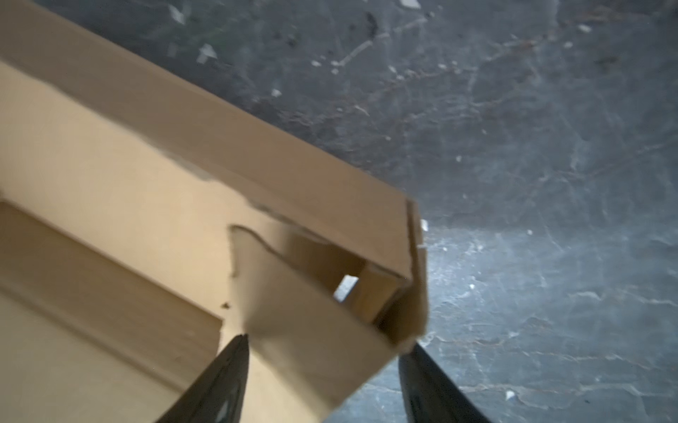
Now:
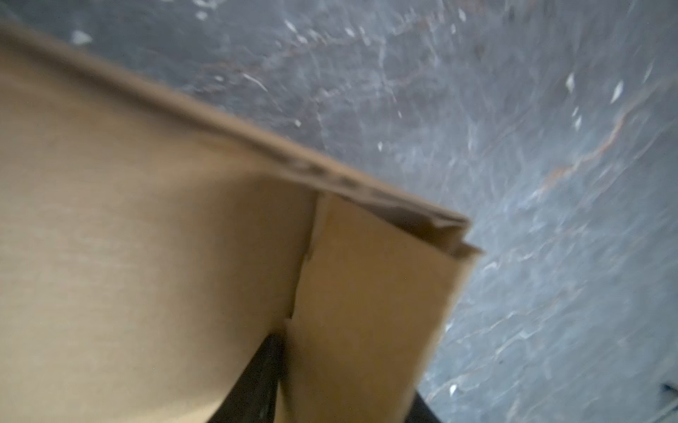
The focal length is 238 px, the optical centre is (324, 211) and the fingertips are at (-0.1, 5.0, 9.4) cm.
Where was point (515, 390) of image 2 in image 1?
out of view
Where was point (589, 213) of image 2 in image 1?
out of view
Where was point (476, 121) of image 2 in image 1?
[588, 138]
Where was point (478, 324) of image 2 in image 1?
[557, 348]
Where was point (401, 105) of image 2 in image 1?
[487, 124]
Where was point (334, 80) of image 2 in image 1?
[422, 105]
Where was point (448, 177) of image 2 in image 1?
[537, 193]
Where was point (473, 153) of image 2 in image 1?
[577, 171]
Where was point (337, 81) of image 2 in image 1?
[424, 106]
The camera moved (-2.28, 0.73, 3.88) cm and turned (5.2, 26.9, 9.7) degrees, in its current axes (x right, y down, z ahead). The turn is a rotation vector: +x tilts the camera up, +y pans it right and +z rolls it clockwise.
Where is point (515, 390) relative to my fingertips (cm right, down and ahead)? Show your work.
In image 1: out of view, so can't triangulate
Depth by eye ≈ 17.7 cm
Right of the camera ≈ 14.3 cm
Down from the camera ≈ 12.5 cm
Offset = (right, down, depth) − fingertips = (14.3, 12.5, 17.7) − (-0.1, 5.0, 9.4) = (14.4, 7.5, 8.3) cm
Would closing now pinch that exact spot? no
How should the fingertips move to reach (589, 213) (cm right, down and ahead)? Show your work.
In image 1: out of view, so can't triangulate
Depth by eye ≈ 16.4 cm
Right of the camera = (x − centre x) × depth / focal length = (589 − 324) × 16.4 / 238 = 18.3 cm
Down from the camera = (y − centre y) × depth / focal length = (213 − 211) × 16.4 / 238 = 0.1 cm
Offset = (right, down, depth) − fingertips = (18.3, 0.1, 16.4) − (-0.1, 5.0, 9.4) = (18.4, -4.9, 7.0) cm
Would closing now pinch that exact spot? no
